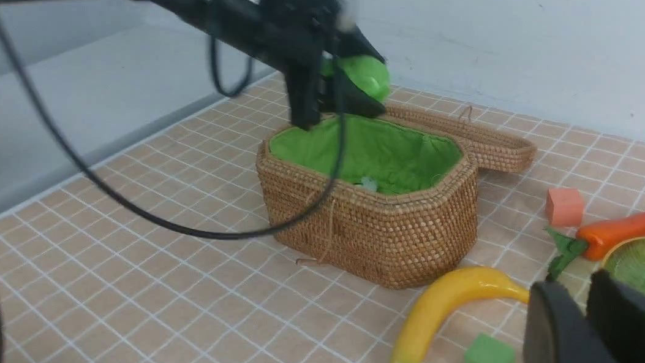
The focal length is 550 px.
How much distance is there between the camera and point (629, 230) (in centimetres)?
61.2

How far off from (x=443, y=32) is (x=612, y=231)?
50.7 centimetres

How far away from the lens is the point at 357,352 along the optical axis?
566 mm

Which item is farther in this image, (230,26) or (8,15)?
(8,15)

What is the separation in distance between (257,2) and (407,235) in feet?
0.905

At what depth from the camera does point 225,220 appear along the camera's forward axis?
0.797 m

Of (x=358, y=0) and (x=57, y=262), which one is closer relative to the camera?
(x=57, y=262)

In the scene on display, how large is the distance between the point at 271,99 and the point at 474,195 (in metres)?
0.599

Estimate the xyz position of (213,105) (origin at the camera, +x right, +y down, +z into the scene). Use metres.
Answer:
(-0.220, -0.154, 1.145)

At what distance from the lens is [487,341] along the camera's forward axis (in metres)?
0.511

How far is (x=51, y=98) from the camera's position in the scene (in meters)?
1.225

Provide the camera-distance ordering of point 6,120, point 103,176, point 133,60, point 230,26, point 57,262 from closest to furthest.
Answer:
1. point 230,26
2. point 57,262
3. point 103,176
4. point 6,120
5. point 133,60

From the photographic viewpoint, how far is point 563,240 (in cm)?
61.7

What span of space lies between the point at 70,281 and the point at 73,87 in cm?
66.4

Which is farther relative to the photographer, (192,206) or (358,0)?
(358,0)

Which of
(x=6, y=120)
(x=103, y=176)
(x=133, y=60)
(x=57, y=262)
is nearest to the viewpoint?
(x=57, y=262)

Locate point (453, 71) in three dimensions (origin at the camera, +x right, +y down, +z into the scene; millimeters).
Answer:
(241, -203, 1013)

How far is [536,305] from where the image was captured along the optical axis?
3.87 inches

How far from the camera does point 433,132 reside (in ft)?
2.197

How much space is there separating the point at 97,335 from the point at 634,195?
0.684 metres

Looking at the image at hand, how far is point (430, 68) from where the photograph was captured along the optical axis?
1.043 m

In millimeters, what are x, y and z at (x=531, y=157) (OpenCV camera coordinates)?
(275, -31, 715)

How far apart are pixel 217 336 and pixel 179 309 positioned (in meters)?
0.073
